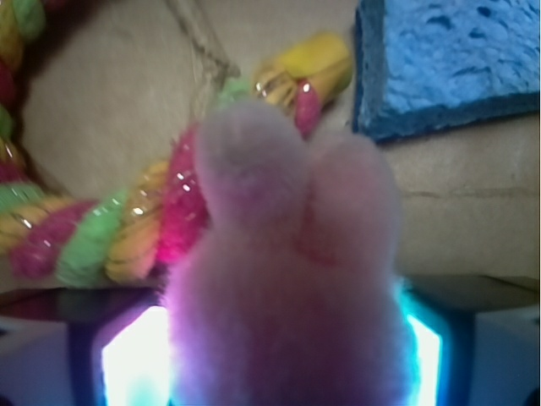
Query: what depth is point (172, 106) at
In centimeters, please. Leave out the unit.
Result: 11.0
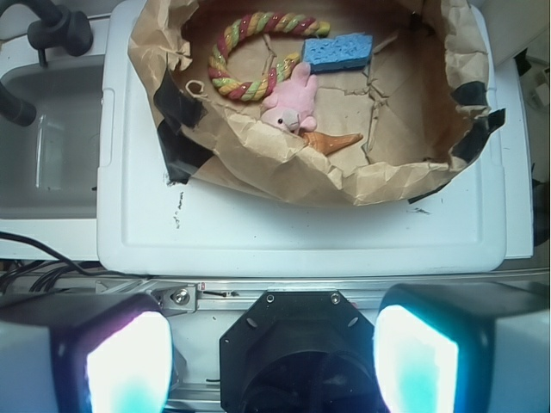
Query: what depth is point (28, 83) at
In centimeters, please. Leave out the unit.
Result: 29.7
